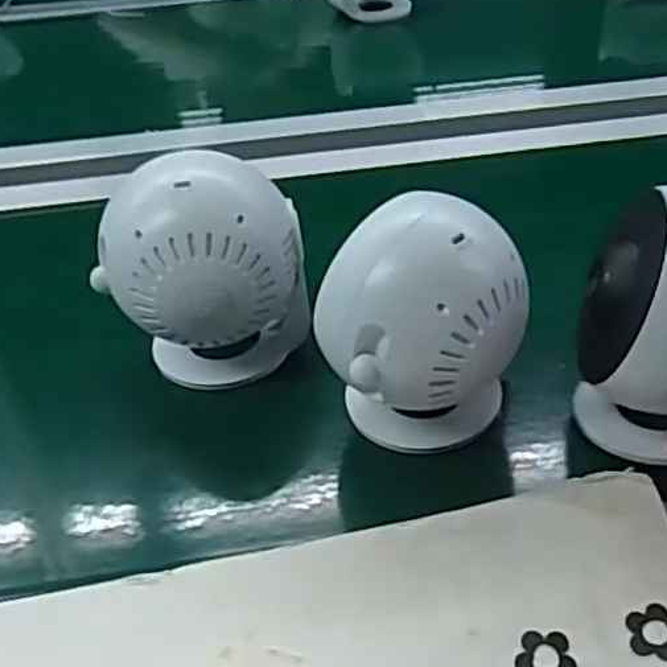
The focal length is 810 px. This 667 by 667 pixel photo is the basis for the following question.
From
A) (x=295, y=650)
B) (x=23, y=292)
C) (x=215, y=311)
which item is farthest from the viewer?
(x=23, y=292)

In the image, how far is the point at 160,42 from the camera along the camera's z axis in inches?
52.07

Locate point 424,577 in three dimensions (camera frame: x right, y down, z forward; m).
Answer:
(0.044, 0.118, 0.384)

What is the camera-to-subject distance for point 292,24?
121.9 centimetres

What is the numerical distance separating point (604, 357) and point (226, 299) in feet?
0.69

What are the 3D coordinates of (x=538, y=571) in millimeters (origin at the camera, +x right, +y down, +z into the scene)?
(99, 115, 379)

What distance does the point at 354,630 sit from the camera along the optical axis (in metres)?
0.37

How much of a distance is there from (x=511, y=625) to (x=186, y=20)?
1153mm

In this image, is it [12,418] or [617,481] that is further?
[12,418]

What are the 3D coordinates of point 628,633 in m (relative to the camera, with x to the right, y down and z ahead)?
(0.133, 0.135, 0.351)

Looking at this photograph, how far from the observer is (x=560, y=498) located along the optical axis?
40.2cm

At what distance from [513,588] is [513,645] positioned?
2.9 cm

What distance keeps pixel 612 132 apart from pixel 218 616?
63.1 cm

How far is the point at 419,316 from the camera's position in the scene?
15.36 inches

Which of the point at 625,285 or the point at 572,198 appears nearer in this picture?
the point at 625,285

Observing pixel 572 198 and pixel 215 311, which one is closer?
pixel 215 311

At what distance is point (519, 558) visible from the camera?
15.15 inches

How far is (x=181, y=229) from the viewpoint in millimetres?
447

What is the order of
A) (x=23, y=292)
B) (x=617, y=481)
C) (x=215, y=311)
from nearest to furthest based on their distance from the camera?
(x=617, y=481)
(x=215, y=311)
(x=23, y=292)

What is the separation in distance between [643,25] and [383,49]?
1.137 feet

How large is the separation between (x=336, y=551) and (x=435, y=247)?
0.16 meters

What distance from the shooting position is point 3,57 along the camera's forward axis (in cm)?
118.4

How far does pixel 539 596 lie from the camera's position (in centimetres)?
37.0
